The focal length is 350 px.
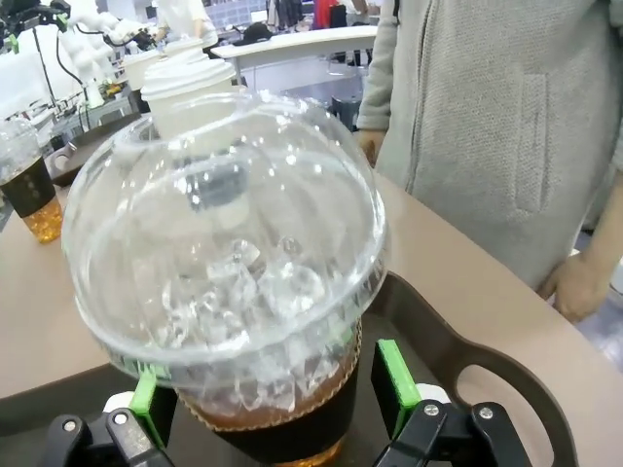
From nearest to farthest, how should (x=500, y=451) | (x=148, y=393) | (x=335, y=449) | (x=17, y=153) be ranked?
(x=500, y=451) < (x=148, y=393) < (x=335, y=449) < (x=17, y=153)

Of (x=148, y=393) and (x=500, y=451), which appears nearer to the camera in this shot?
(x=500, y=451)

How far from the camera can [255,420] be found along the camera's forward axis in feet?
0.310

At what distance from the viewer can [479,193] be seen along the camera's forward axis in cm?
38.5

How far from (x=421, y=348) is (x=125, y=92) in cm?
253.3

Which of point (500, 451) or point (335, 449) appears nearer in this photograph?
point (500, 451)

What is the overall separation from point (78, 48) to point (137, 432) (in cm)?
263.4

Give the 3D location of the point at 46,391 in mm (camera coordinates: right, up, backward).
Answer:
(-194, -109, -188)

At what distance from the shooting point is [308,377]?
8.9 centimetres

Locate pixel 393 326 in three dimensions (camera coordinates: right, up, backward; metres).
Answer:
(0.057, -0.059, -0.237)

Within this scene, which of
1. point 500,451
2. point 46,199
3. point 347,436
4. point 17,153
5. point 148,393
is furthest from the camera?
point 46,199

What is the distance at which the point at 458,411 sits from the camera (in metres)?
0.099

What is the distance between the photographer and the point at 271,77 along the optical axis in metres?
4.240

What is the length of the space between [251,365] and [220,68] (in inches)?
10.84

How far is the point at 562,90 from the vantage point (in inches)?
10.94

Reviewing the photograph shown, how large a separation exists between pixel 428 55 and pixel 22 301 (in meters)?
0.556

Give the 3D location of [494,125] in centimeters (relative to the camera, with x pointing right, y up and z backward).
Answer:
(20.1, 12.8, -33.9)

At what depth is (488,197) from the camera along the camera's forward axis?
0.380 meters

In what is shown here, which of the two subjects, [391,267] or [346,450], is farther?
[391,267]

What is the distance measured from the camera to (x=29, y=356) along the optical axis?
24.6cm

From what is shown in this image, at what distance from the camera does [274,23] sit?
6120 millimetres

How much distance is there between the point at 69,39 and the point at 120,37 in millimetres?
373

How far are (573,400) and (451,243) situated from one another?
6.92 inches
